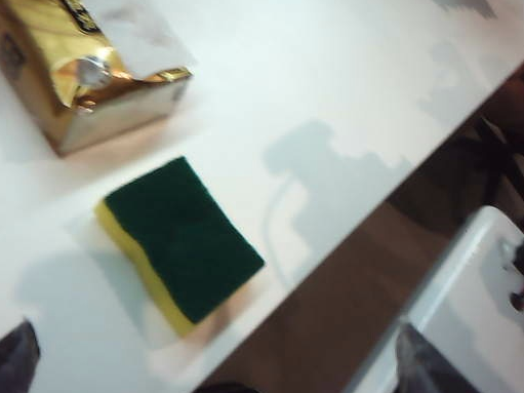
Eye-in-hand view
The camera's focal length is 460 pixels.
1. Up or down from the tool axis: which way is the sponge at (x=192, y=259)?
down
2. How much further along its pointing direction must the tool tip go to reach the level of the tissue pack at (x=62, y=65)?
around 225 millimetres
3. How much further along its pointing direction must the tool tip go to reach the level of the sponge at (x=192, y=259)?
around 169 millimetres
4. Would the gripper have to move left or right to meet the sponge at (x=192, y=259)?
left
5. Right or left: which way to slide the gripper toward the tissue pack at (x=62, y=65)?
left
